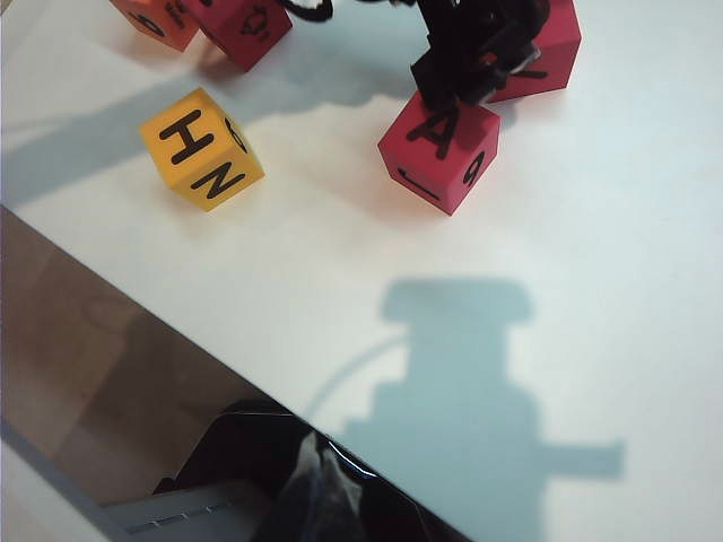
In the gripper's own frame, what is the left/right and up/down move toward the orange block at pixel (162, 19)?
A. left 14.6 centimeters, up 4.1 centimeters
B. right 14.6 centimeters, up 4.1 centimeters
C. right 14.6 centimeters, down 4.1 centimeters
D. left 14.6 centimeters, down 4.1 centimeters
A. left 14.6 centimeters, up 4.1 centimeters
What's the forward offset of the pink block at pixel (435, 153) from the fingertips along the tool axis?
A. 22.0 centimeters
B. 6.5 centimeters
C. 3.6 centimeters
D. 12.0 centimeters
A. 22.0 centimeters
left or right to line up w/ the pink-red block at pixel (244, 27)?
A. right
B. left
B. left
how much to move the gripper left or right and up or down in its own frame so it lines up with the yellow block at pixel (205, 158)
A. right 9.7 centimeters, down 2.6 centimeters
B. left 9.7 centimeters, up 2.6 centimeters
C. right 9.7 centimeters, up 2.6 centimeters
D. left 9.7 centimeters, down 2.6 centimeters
D. left 9.7 centimeters, down 2.6 centimeters
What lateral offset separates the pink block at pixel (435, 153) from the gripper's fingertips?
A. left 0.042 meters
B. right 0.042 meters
B. right 0.042 meters
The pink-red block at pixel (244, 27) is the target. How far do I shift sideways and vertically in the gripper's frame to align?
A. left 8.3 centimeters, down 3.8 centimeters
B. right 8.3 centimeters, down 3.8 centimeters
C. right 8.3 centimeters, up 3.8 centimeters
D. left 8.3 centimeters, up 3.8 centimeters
D. left 8.3 centimeters, up 3.8 centimeters
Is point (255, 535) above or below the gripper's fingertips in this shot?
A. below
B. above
A. below
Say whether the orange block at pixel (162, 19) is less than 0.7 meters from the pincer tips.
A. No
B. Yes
B. Yes
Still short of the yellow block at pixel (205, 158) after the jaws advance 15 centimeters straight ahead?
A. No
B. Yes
B. Yes
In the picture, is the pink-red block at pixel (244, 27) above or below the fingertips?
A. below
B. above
B. above
